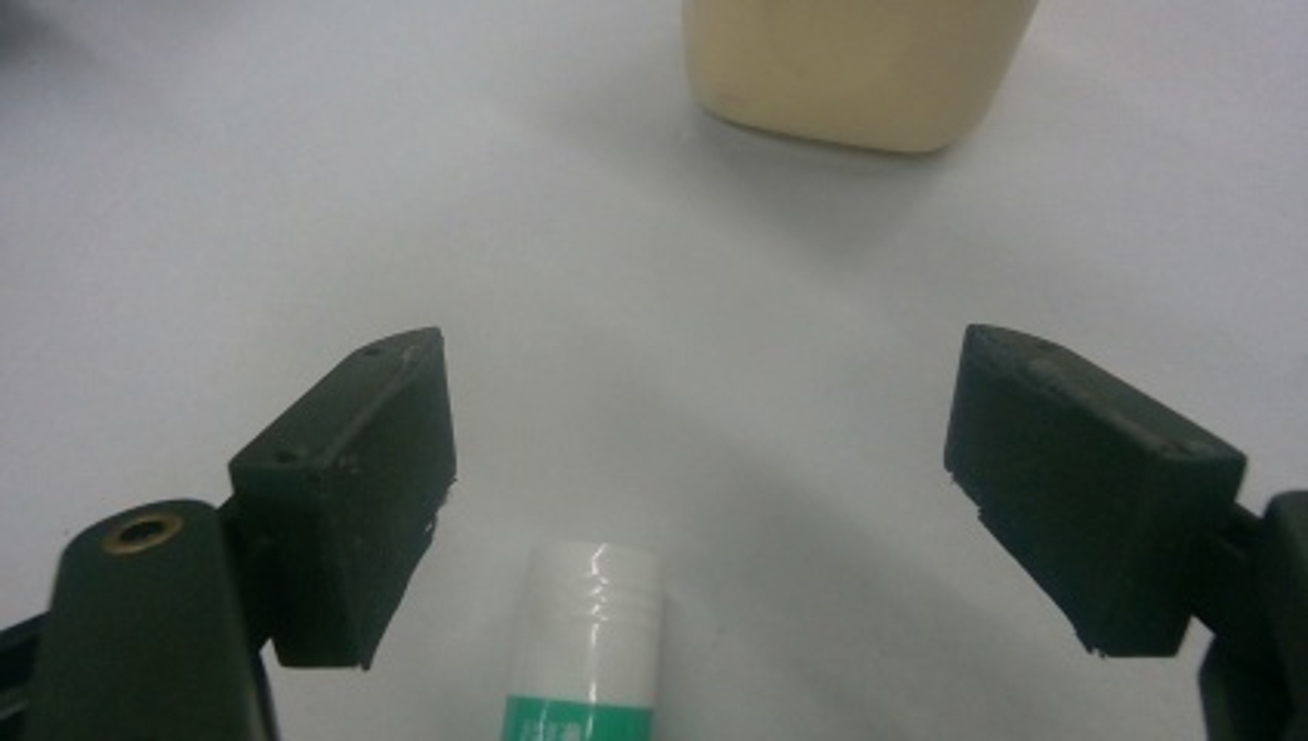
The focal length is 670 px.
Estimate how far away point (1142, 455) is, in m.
0.067
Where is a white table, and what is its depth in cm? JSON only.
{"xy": [232, 186], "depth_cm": 20.2}
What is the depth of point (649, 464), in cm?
15.0
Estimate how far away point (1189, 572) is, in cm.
6.9
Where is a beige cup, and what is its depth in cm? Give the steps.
Location: (856, 72)
Opposite edges: (689, 77), (1004, 77)
Size in the image = 1004 - 689 = 315 px
Physical size: about 7.7 cm
Depth = focal length * physical size / size in the image = 670 * 7.7 / 315 = 16.4 cm
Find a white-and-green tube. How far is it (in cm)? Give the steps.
Location: (590, 646)
Opposite edges: (517, 639), (659, 650)
Size in the image = sqrt((659 - 517)^2 + (650 - 639)^2) = 142 px
Physical size: about 2.4 cm
Depth = focal length * physical size / size in the image = 670 * 2.4 / 142 = 11.3 cm
